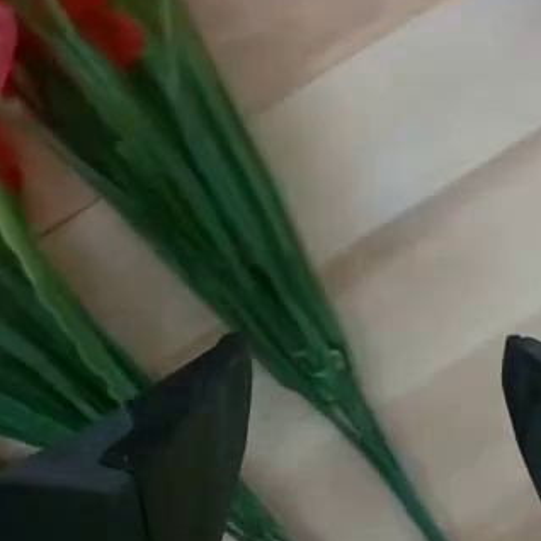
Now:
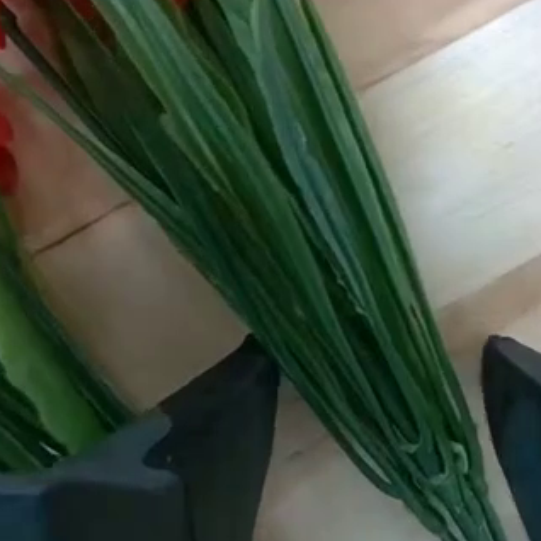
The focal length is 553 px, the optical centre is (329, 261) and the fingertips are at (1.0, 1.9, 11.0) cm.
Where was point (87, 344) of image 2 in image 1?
[83, 296]
